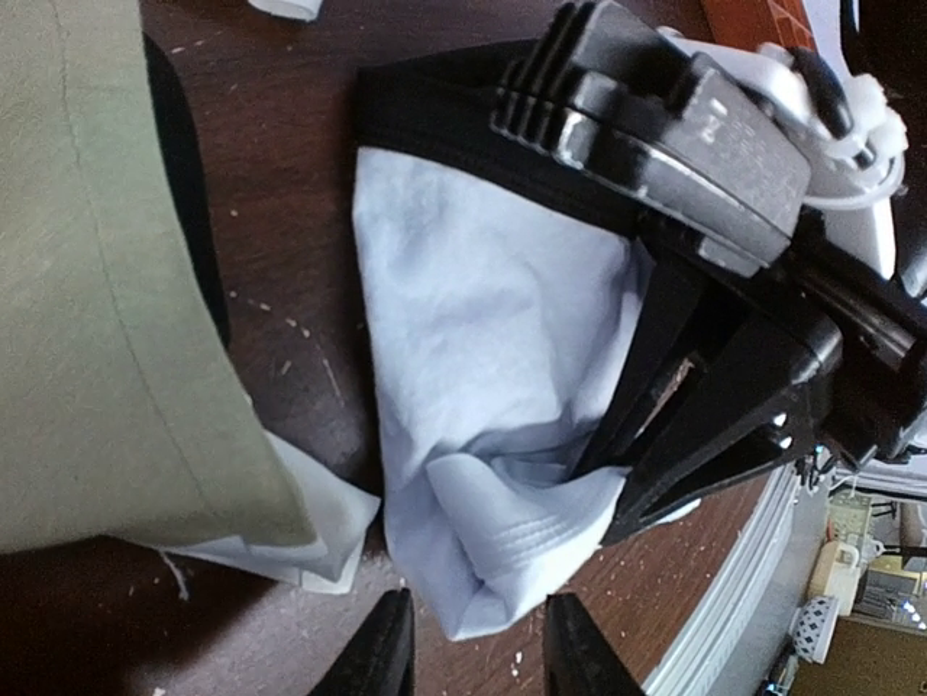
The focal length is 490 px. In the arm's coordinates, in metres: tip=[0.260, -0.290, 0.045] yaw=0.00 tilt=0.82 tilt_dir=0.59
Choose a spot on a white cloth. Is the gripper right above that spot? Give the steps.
White cloth: at (503, 303)
Going straight down, the gripper lands at: (427, 580)
Gap right in the picture ≈ 0.027 m
Gap up in the picture ≈ 0.068 m
Picture right, in the arm's axes = (cos(yaw), sin(yaw)) = (cos(0.00), sin(0.00)) = (1.000, 0.000)
Picture up, in the arm's axes = (-sin(yaw), cos(yaw)) = (0.000, 1.000)
Move = gap right × picture right + gap up × picture up = 0.027 × (1.000, 0.000) + 0.068 × (0.000, 1.000) = (0.027, 0.068) m
Goal = tip + move = (0.260, -0.290) + (0.027, 0.068) = (0.287, -0.222) m
Length of the move = √(0.027² + 0.068²) = 0.073 m
Lined up (within 0.02 m)? 0.073 ≥ 0.02, so no
